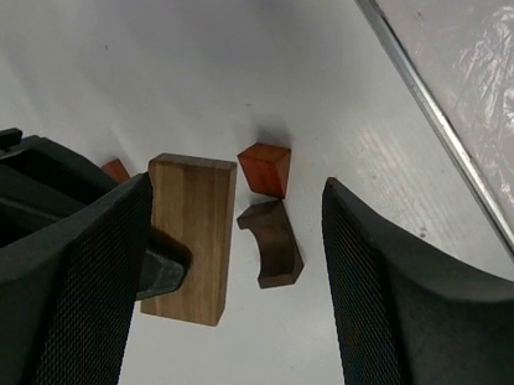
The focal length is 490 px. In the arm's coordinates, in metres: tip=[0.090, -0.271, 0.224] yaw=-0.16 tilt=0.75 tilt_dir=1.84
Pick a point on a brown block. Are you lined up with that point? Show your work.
Brown block: at (193, 187)
Spot straight below the gripper: (358, 94)
Offset right in the picture ≈ -0.020 m
Offset up in the picture ≈ -0.007 m
Picture right, in the arm's axes = (cos(yaw), sin(yaw)) = (cos(-0.16), sin(-0.16)) = (0.987, -0.159)
Picture up, in the arm's axes = (-sin(yaw), cos(yaw)) = (0.159, 0.987)
Move = offset right × picture right + offset up × picture up = -0.020 × (0.987, -0.159) + (-0.007) × (0.159, 0.987) = (-0.021, -0.004) m
Goal = tip + move = (0.090, -0.271) + (-0.021, -0.004) = (0.069, -0.275) m
Distance to move = √((-0.021)² + (-0.004)²) = 0.021 m
Lined up (within 0.02 m)? 0.021 ≥ 0.02, so no
